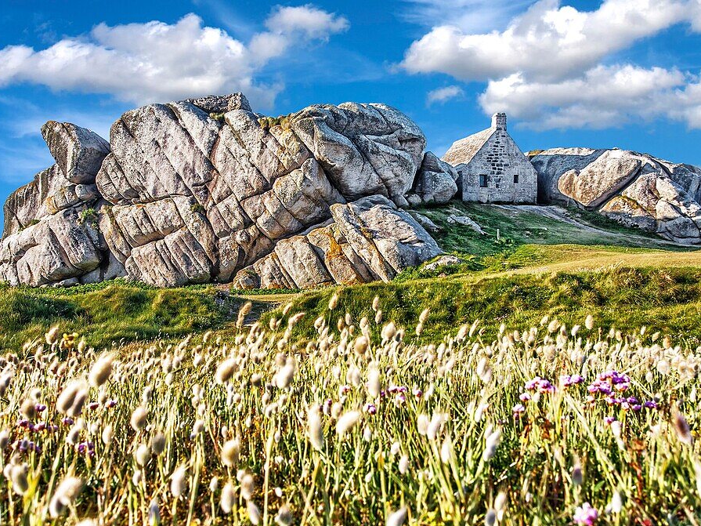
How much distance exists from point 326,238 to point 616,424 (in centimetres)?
2880

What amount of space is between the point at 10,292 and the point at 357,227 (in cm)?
1710

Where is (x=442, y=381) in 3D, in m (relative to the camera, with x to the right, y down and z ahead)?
(0.86, 1.10, 5.31)

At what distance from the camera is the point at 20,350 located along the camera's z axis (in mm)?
13223

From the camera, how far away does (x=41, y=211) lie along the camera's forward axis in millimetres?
39877

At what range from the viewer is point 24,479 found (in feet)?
7.18

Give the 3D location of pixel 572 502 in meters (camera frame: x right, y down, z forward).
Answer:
(1.15, 1.24, 2.94)

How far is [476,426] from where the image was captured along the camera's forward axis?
13.7 feet

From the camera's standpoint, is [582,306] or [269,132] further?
[269,132]

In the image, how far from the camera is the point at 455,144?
54040mm

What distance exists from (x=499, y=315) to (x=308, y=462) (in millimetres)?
11760

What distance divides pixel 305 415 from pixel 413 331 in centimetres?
922

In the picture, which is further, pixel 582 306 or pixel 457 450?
pixel 582 306

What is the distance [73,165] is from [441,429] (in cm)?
3965

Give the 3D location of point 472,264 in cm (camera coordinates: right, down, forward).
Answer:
(618, 8, 2869)

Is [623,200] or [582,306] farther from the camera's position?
[623,200]

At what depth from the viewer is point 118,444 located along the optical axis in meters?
4.17

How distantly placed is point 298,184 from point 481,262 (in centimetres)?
1119

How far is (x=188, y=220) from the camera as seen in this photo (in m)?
34.5

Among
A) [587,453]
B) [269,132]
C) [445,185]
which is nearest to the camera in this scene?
[587,453]

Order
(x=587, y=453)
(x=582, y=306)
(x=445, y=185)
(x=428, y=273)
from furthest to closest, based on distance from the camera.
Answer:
(x=445, y=185), (x=428, y=273), (x=582, y=306), (x=587, y=453)

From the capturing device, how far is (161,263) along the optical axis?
113 ft

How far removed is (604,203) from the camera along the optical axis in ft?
155
